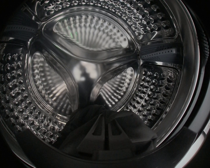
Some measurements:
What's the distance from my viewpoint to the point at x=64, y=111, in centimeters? 19.5
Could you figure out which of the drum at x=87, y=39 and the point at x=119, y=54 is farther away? point at x=119, y=54
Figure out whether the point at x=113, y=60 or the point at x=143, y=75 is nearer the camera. point at x=113, y=60
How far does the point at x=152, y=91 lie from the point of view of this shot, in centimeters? 19.8
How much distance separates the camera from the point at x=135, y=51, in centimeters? 21.5
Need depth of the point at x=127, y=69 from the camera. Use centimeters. 23.2
